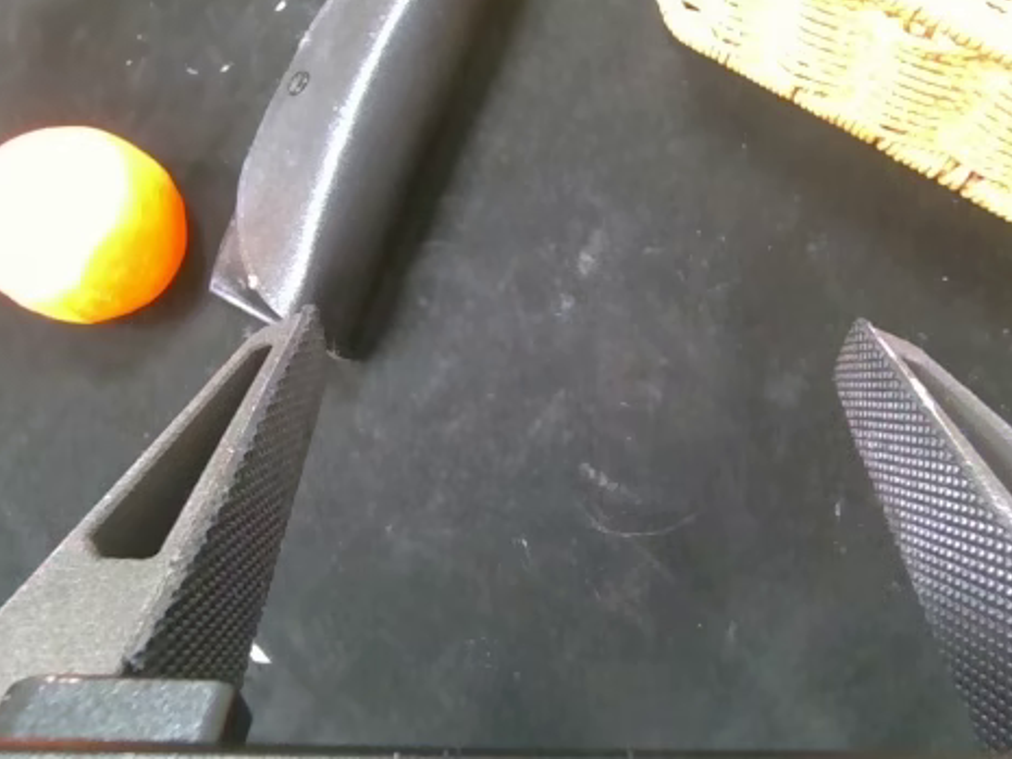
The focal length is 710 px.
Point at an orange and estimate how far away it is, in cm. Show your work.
Pixel: (77, 229)
Edge pixels: (32, 310), (119, 137)
Size in pixels = sqrt((119 - 32)**2 + (310 - 137)**2) = 194 px
Real size ~ 7.3 cm
Distance = focal length * real size / size in pixels = 710 * 7.3 / 194 = 26.7 cm
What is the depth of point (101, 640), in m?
0.078
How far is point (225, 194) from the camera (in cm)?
29.6
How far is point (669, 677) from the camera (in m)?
0.216
